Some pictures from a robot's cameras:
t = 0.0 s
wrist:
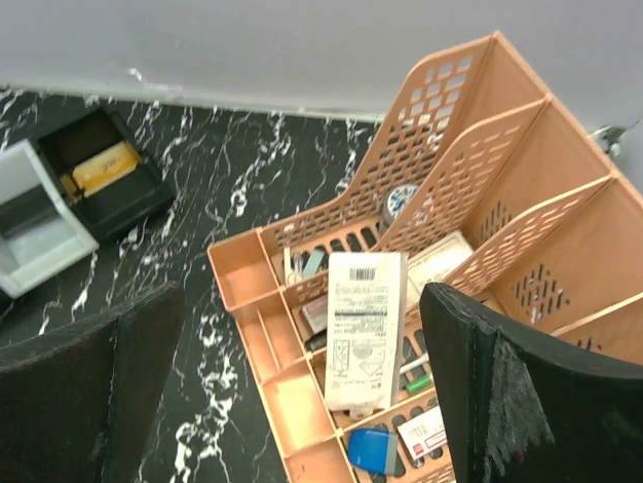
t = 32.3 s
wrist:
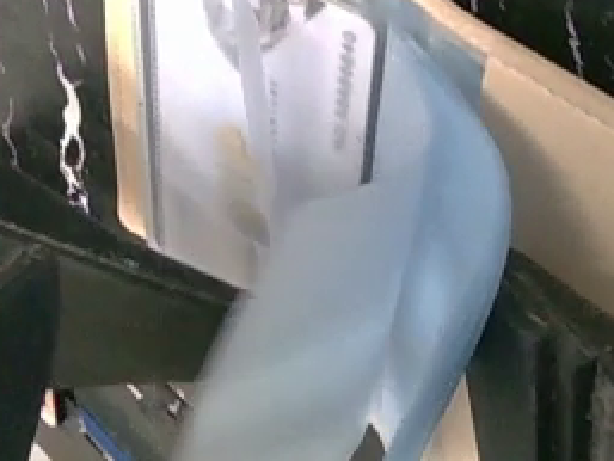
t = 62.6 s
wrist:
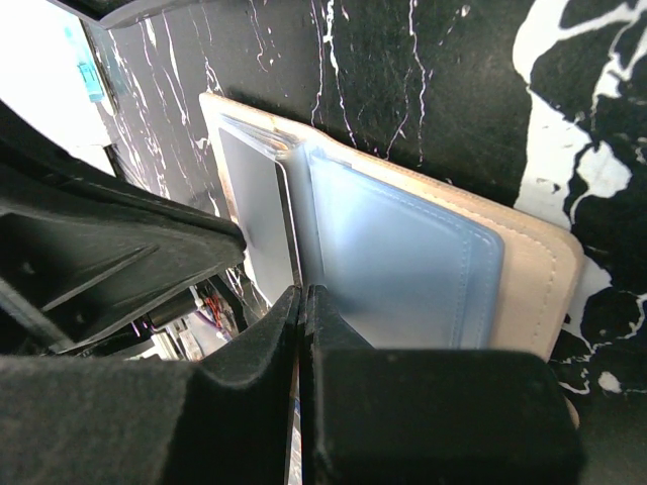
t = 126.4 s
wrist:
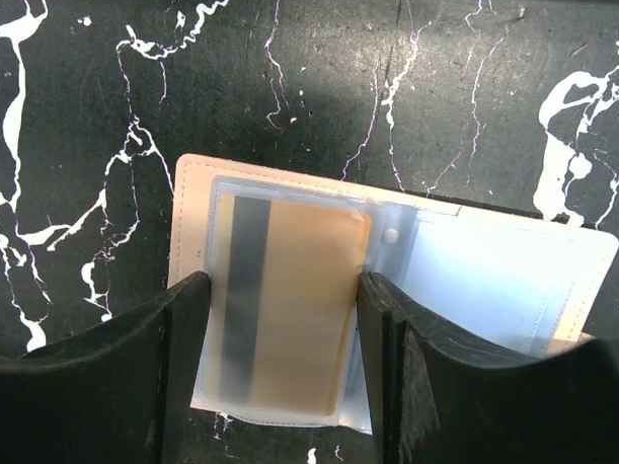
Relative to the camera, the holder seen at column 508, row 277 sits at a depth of 14.6 cm.
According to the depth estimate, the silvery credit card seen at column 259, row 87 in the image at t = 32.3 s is 17.8 cm from the camera.
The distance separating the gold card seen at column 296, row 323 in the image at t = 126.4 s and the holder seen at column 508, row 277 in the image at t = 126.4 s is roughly 8.1 cm.
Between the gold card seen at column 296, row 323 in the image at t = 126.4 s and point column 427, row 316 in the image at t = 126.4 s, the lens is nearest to point column 427, row 316 in the image at t = 126.4 s.
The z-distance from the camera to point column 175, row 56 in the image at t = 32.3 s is 19.3 cm.
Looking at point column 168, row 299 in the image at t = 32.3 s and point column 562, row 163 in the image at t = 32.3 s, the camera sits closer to point column 562, row 163 in the image at t = 32.3 s.
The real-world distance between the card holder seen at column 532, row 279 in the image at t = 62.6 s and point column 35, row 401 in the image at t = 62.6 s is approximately 7.9 cm.
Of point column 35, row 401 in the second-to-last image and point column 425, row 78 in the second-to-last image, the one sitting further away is point column 425, row 78 in the second-to-last image.
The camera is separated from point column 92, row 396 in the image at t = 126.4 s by 6.2 cm.
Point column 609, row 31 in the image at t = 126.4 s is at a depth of 12.5 cm.
